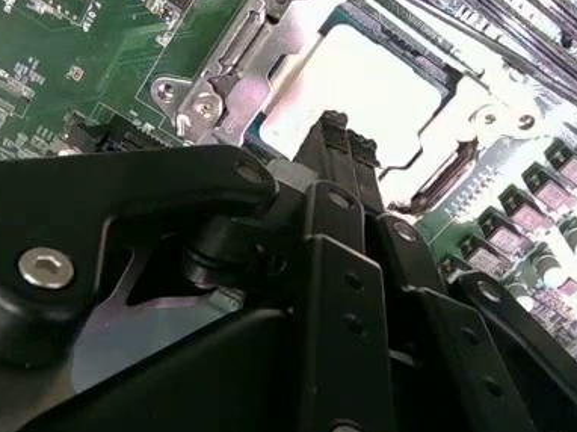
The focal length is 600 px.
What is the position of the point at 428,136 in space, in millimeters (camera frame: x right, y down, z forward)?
(41, -24, 178)

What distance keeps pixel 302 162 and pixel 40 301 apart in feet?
0.310

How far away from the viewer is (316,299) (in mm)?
84

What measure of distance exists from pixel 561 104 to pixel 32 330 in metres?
0.162

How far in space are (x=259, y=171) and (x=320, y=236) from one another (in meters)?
0.022

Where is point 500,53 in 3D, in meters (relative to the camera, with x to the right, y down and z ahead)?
(0.060, -0.046, 0.169)

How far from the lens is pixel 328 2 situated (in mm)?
158

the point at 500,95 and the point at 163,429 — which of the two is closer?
the point at 163,429

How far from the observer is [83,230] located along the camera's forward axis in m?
0.079

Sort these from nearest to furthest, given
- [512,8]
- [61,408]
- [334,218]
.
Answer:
[61,408] < [334,218] < [512,8]

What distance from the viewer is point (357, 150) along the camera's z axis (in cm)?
15.3

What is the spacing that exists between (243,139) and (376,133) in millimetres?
40

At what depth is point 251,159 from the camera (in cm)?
11.6

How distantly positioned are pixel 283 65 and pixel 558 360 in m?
0.104

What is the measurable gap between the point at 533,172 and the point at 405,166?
43 millimetres

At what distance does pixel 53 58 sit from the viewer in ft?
0.582

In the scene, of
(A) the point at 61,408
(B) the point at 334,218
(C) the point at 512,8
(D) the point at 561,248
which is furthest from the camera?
(D) the point at 561,248

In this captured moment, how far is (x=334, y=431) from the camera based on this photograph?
0.211ft

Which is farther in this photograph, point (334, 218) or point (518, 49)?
point (518, 49)

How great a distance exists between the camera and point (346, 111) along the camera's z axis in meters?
0.173

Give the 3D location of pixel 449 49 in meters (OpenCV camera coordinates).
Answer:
(0.046, -0.047, 0.168)

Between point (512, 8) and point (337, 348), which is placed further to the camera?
point (512, 8)

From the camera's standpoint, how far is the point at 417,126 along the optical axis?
0.175 metres
